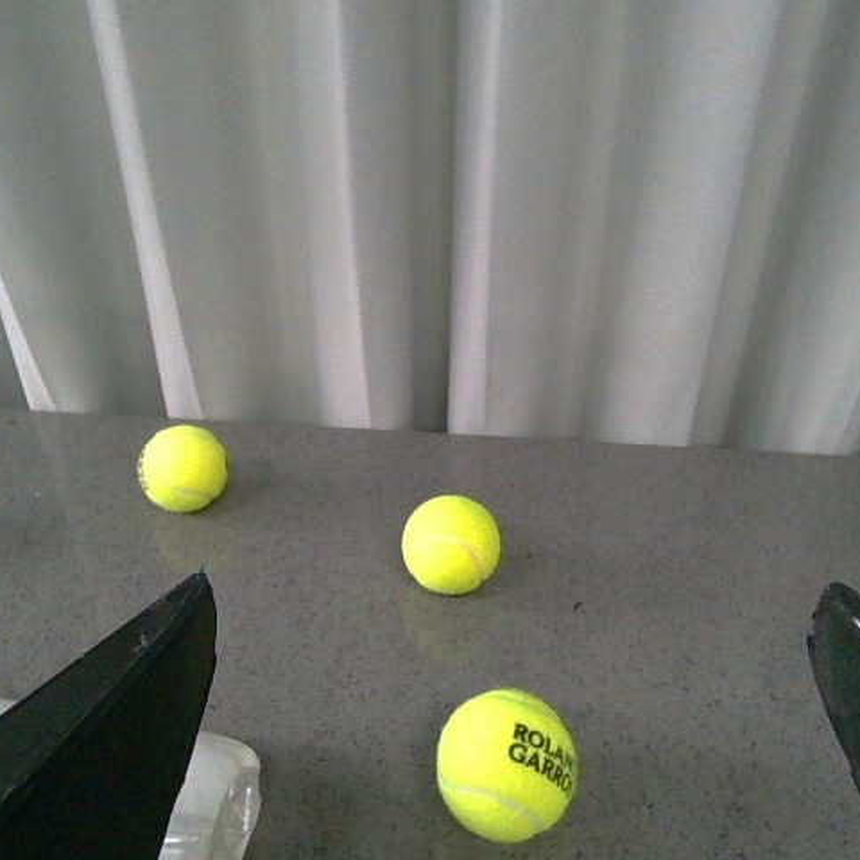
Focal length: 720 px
1. In this image, is the yellow ball @ (507, 760) less than 11 cm from the tips of the fingers? Write 1 for yes and 0 for no.
0
